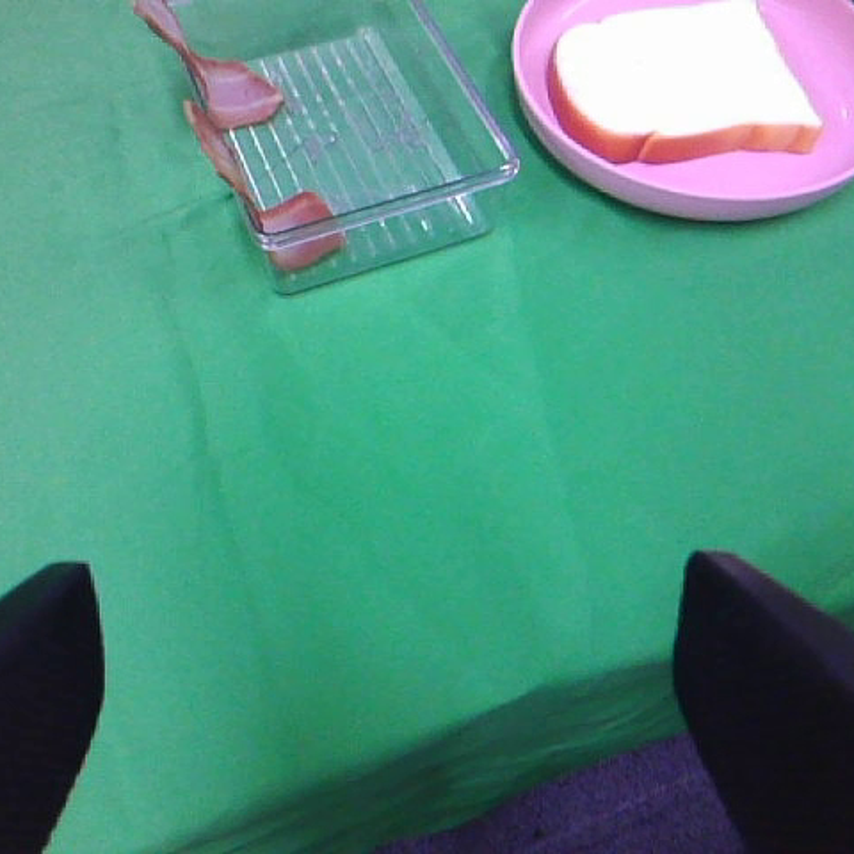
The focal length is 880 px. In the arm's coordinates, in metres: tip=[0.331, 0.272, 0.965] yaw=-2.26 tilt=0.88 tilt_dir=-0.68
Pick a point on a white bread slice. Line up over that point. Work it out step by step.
White bread slice: pixel (668, 84)
Spot straight below the gripper: (375, 793)
Gap right in the image ≈ 0.156 m
Gap up in the image ≈ 0.348 m
Image right, in the arm's axes = (cos(yaw), sin(yaw)) = (cos(-2.26), sin(-2.26)) = (-0.636, -0.772)
Image up, in the arm's axes = (-sin(yaw), cos(yaw)) = (0.772, -0.636)
Move = gap right × image right + gap up × image up = 0.156 × (-0.636, -0.772) + 0.348 × (0.772, -0.636) = (0.169, -0.342) m
Target = tip + move = (0.331, 0.272) + (0.169, -0.342) = (0.500, -0.070) m
Distance to move = √(0.169² + (-0.342)²) = 0.381 m
Already lined up (within 0.02 m)? 0.381 ≥ 0.02, so no
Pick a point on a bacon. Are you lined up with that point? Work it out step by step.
Bacon: pixel (241, 98)
Spot straight below the gripper: (375, 793)
Gap right in the image ≈ -0.080 m
Gap up in the image ≈ 0.361 m
Image right, in the arm's axes = (cos(yaw), sin(yaw)) = (cos(-2.26), sin(-2.26)) = (-0.636, -0.772)
Image up, in the arm's axes = (-sin(yaw), cos(yaw)) = (0.772, -0.636)
Move = gap right × image right + gap up × image up = -0.080 × (-0.636, -0.772) + 0.361 × (0.772, -0.636) = (0.330, -0.168) m
Target = tip + move = (0.331, 0.272) + (0.330, -0.168) = (0.661, 0.104) m
Distance to move = √(0.330² + (-0.168)²) = 0.370 m
Lined up (within 0.02 m)? 0.370 ≥ 0.02, so no
